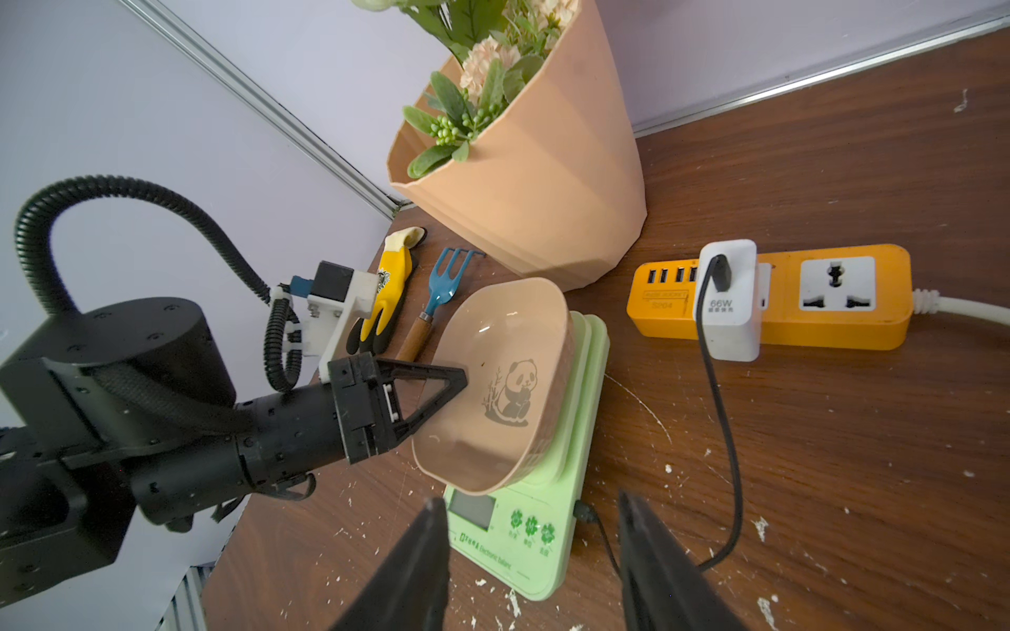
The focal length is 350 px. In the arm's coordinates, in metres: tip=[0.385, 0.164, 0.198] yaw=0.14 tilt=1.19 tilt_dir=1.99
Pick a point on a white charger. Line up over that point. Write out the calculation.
White charger: at (730, 305)
Going straight down, the gripper lands at: (695, 566)
Gap right in the image ≈ 0.066 m
Gap up in the image ≈ 0.101 m
Image right, in the arm's axes = (cos(yaw), sin(yaw)) = (cos(0.14), sin(0.14)) = (0.990, 0.140)
Image up, in the arm's axes = (-sin(yaw), cos(yaw)) = (-0.140, 0.990)
Move = gap right × image right + gap up × image up = 0.066 × (0.990, 0.140) + 0.101 × (-0.140, 0.990) = (0.051, 0.109) m
New position = tip + move = (0.385, 0.164) + (0.051, 0.109) = (0.436, 0.273) m
Length of the move = √(0.051² + 0.109²) = 0.120 m
Lined up before moving (within 0.02 m)? 0.120 ≥ 0.02, so no
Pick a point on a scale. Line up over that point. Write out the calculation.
Scale: at (525, 538)
Going straight down, the gripper lands at: (695, 566)
Gap right in the image ≈ -0.093 m
Gap up in the image ≈ 0.015 m
Image right, in the arm's axes = (cos(yaw), sin(yaw)) = (cos(0.14), sin(0.14)) = (0.990, 0.140)
Image up, in the arm's axes = (-sin(yaw), cos(yaw)) = (-0.140, 0.990)
Move = gap right × image right + gap up × image up = -0.093 × (0.990, 0.140) + 0.015 × (-0.140, 0.990) = (-0.094, 0.002) m
New position = tip + move = (0.385, 0.164) + (-0.094, 0.002) = (0.291, 0.166) m
Length of the move = √((-0.094)² + 0.002²) = 0.094 m
Lined up before moving (within 0.02 m)? 0.094 ≥ 0.02, so no
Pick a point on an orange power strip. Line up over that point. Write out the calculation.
Orange power strip: at (781, 327)
Going straight down, the gripper lands at: (695, 566)
Gap right in the image ≈ 0.087 m
Gap up in the image ≈ 0.110 m
Image right, in the arm's axes = (cos(yaw), sin(yaw)) = (cos(0.14), sin(0.14)) = (0.990, 0.140)
Image up, in the arm's axes = (-sin(yaw), cos(yaw)) = (-0.140, 0.990)
Move = gap right × image right + gap up × image up = 0.087 × (0.990, 0.140) + 0.110 × (-0.140, 0.990) = (0.071, 0.121) m
New position = tip + move = (0.385, 0.164) + (0.071, 0.121) = (0.456, 0.285) m
Length of the move = √(0.071² + 0.121²) = 0.140 m
Lined up before moving (within 0.02 m)? 0.140 ≥ 0.02, so no
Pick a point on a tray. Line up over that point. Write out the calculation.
Tray: at (503, 393)
Going straight down, the gripper lands at: (695, 566)
Gap right in the image ≈ -0.108 m
Gap up in the image ≈ 0.112 m
Image right, in the arm's axes = (cos(yaw), sin(yaw)) = (cos(0.14), sin(0.14)) = (0.990, 0.140)
Image up, in the arm's axes = (-sin(yaw), cos(yaw)) = (-0.140, 0.990)
Move = gap right × image right + gap up × image up = -0.108 × (0.990, 0.140) + 0.112 × (-0.140, 0.990) = (-0.123, 0.096) m
New position = tip + move = (0.385, 0.164) + (-0.123, 0.096) = (0.262, 0.260) m
Length of the move = √((-0.123)² + 0.096²) = 0.156 m
Lined up before moving (within 0.02 m)? 0.156 ≥ 0.02, so no
